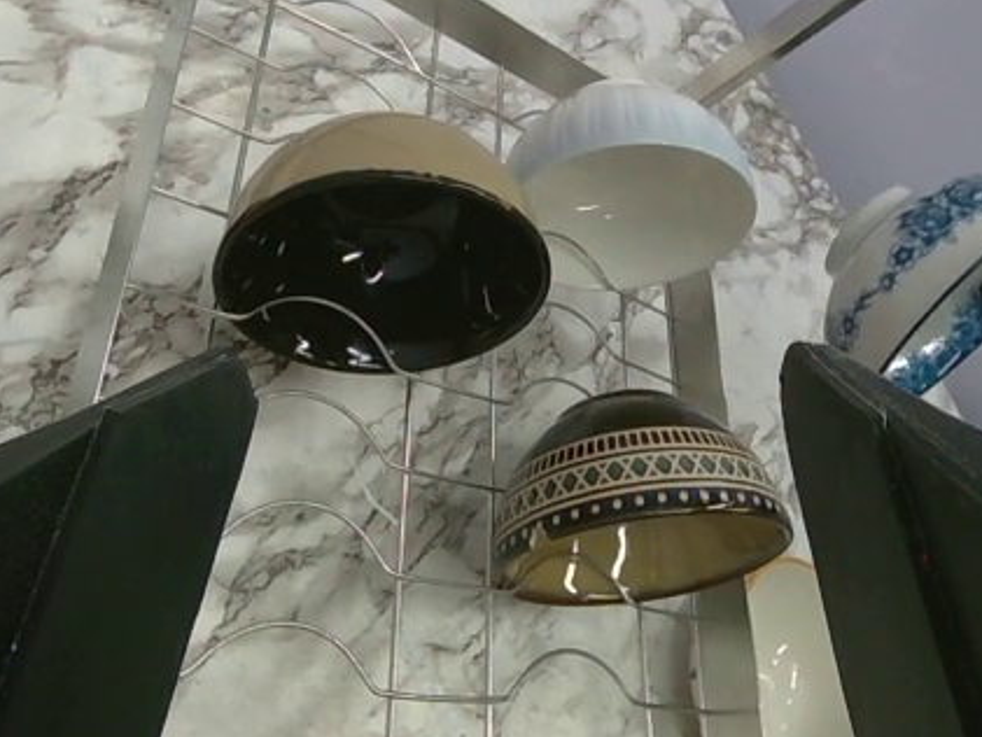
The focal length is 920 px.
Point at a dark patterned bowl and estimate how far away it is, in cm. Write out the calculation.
Location: (640, 495)
Edge pixels: (502, 504), (770, 487)
Size in the image = √((770 − 502)² + (504 − 487)²) = 269 px
Physical size ≈ 9.5 cm
Depth = focal length × physical size ÷ size in the image = 920 × 9.5 ÷ 269 = 32.5 cm
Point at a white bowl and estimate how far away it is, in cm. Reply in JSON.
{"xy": [635, 178], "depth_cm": 38.6}
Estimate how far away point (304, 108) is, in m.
0.437
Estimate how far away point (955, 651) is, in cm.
8.7
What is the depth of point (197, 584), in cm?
12.7
